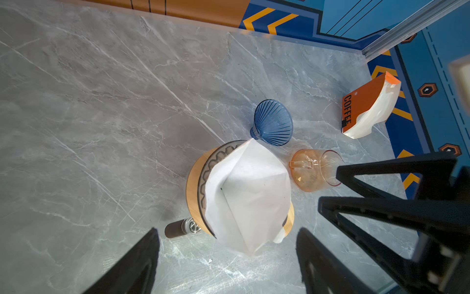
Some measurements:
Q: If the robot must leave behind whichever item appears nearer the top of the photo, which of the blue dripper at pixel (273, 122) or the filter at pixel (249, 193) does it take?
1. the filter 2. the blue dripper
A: 1.
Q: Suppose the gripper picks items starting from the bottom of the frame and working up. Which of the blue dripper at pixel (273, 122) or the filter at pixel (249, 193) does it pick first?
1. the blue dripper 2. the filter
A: 2.
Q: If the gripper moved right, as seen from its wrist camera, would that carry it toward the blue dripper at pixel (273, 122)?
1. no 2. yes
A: 2.
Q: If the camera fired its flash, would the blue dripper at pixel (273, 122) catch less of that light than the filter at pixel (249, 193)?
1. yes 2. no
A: 1.
